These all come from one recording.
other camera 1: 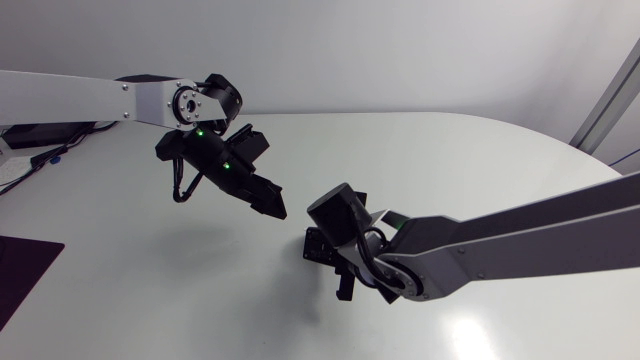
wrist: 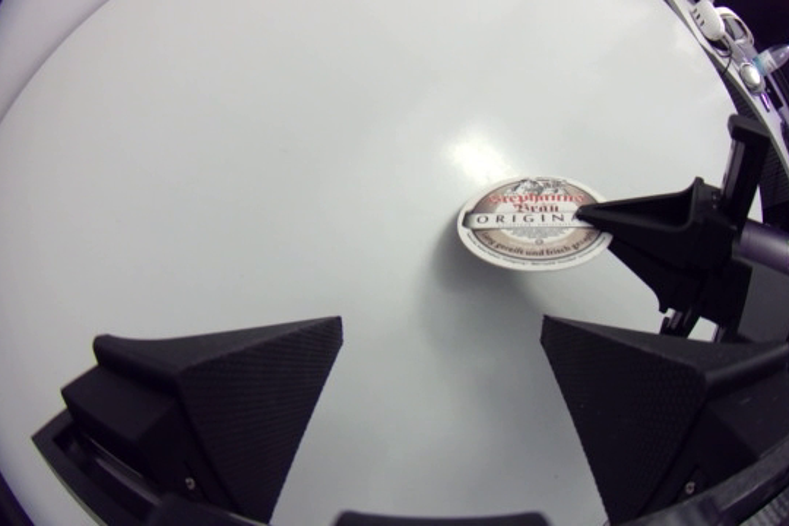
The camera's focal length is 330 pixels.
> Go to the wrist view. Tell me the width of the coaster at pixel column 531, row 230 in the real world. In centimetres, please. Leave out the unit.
7.9
